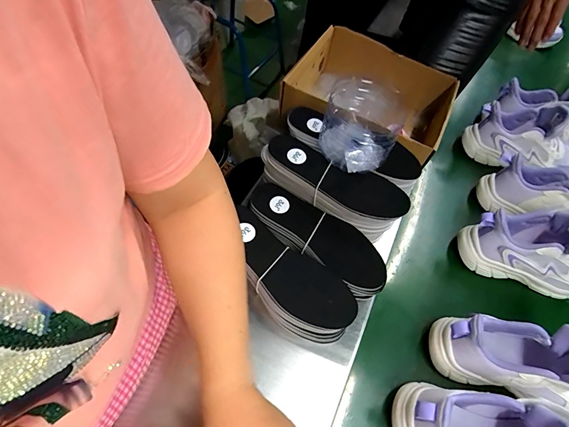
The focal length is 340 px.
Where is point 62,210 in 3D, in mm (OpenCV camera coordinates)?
(-103, -1, 169)

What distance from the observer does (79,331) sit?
187mm

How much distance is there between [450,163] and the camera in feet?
2.315

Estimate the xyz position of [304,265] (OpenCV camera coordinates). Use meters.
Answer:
(0.027, 0.066, 0.425)

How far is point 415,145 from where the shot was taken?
494 mm

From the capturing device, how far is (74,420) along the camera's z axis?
246 millimetres

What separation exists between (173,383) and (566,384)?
19.21 inches

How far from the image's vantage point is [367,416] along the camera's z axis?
1.386 ft

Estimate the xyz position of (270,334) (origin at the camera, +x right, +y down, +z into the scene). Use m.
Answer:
(-0.016, 0.157, 0.441)

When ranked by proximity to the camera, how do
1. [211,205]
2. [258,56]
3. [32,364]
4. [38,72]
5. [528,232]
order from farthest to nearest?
[258,56]
[528,232]
[211,205]
[32,364]
[38,72]

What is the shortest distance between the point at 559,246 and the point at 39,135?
22.96 inches

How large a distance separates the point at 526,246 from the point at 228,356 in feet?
1.458

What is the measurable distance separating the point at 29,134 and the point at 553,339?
0.530 meters

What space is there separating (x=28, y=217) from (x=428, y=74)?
26.09 inches

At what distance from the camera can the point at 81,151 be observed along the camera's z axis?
17.5 centimetres

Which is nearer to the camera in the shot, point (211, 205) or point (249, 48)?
point (211, 205)

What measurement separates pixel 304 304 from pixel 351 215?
0.134 meters

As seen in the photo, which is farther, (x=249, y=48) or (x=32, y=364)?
(x=249, y=48)

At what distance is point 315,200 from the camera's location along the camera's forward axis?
1.547 ft

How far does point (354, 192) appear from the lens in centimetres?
45.4

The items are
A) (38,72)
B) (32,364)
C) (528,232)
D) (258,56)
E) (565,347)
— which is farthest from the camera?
(258,56)

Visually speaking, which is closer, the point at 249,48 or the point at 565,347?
the point at 565,347

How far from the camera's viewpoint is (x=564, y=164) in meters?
0.609
